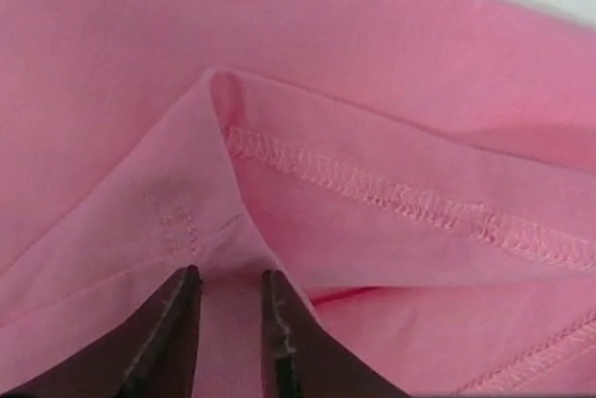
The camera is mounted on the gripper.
Camera-to-pink cloth at (x=27, y=81) range in centimeters? Leave out the unit. 16.2
Sideways adjustment for the pink cloth at (x=27, y=81) in centimeters? left: 5.1
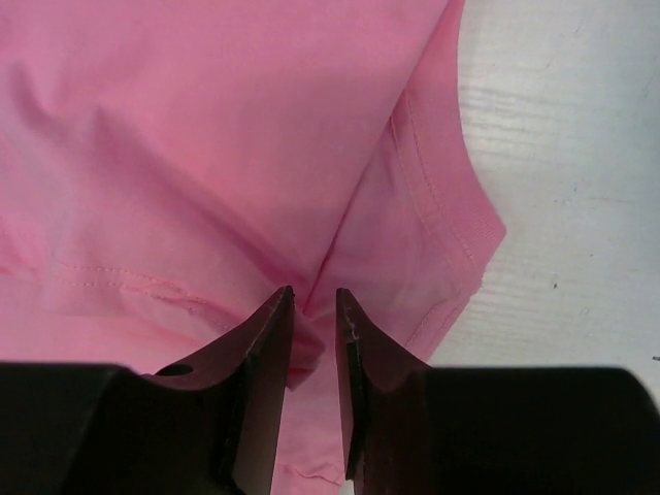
Camera-to-pink cloth at (x=204, y=155) range in centimeters? Leave out the unit. 15.3
Sideways adjustment for the pink cloth at (x=204, y=155) in centimeters? left: 4.2
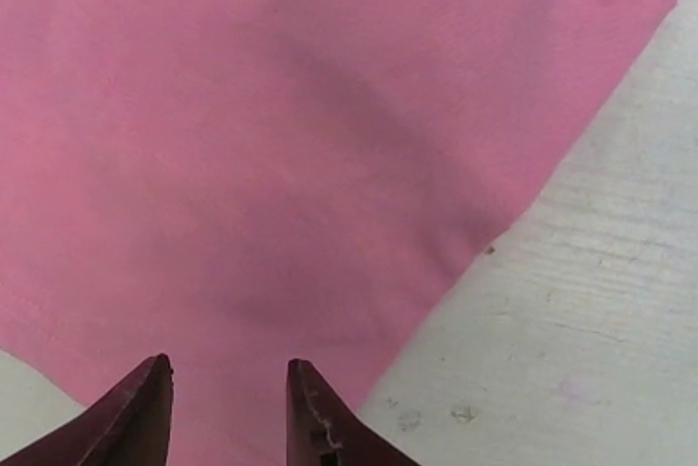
Camera-to-pink cloth at (x=206, y=110) range in centimeters? Leave out the unit. 17.8
Sideways adjustment for the pink cloth at (x=206, y=110) in centimeters? left: 0.7
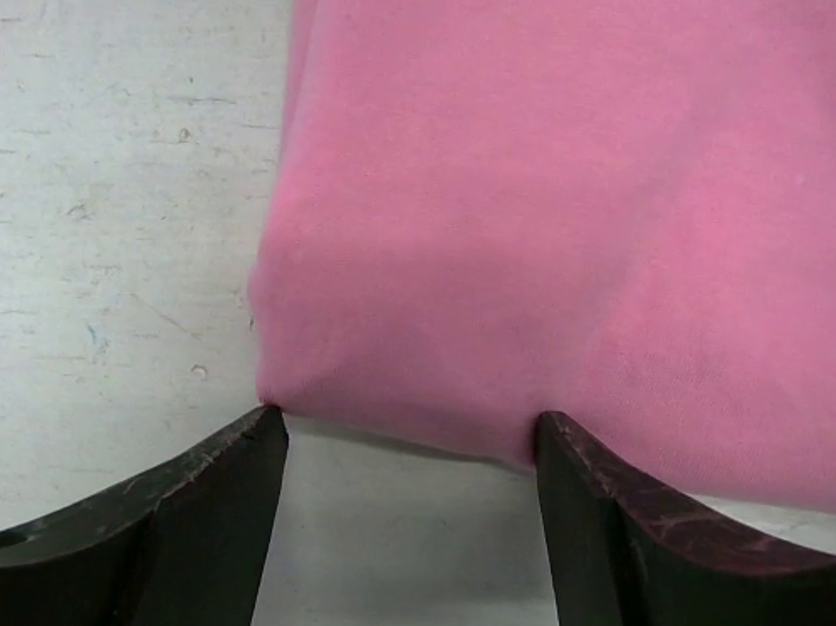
Camera-to-pink cloth at (x=650, y=190) range in centimeters? Leave out the unit. 14.2
Sideways adjustment for the pink cloth at (x=650, y=190) in centimeters? right: 5.3
